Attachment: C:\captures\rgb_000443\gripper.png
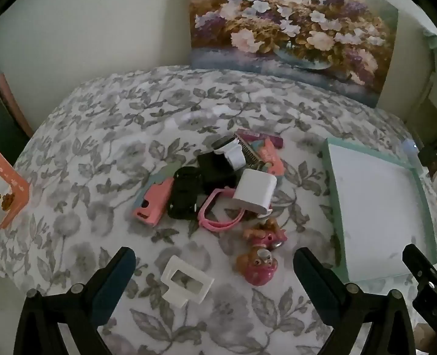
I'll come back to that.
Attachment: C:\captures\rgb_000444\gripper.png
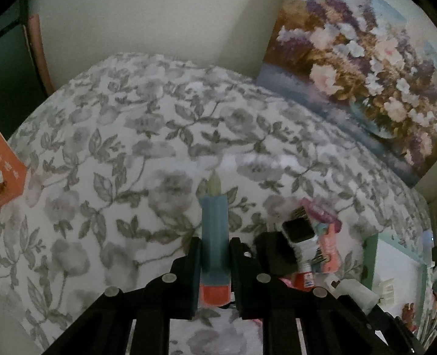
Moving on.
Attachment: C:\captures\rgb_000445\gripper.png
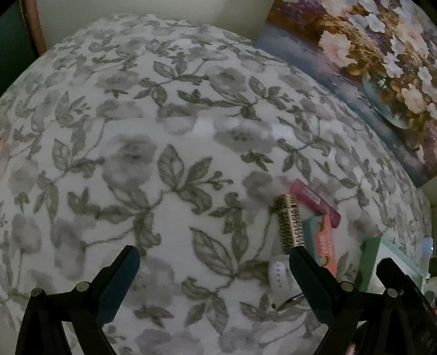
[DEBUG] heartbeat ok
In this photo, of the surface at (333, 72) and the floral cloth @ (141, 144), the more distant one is the surface at (333, 72).
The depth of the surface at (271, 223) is 18.7 centimetres.
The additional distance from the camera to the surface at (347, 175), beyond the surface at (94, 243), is 9.2 centimetres.
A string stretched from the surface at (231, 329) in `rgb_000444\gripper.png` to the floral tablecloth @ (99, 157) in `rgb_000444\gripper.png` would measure 30.0 centimetres.
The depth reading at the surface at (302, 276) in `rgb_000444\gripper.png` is 18.7 centimetres.
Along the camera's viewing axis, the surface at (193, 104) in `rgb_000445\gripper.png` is 22.7 centimetres out.
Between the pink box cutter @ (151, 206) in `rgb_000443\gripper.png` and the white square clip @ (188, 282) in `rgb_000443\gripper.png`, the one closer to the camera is the white square clip.
